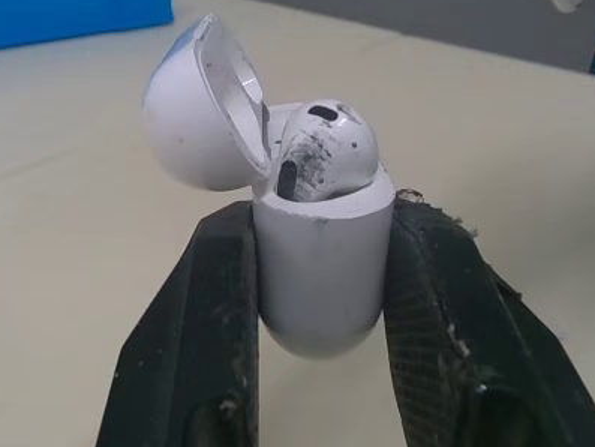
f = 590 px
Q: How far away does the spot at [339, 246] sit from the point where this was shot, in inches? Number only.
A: 3.1
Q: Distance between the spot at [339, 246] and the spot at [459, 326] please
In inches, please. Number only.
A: 0.7
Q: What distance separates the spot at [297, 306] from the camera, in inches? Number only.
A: 3.2
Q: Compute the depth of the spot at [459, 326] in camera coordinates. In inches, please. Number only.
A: 2.6
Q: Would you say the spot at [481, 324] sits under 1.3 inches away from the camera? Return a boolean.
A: False
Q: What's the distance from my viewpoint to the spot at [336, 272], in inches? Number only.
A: 3.1
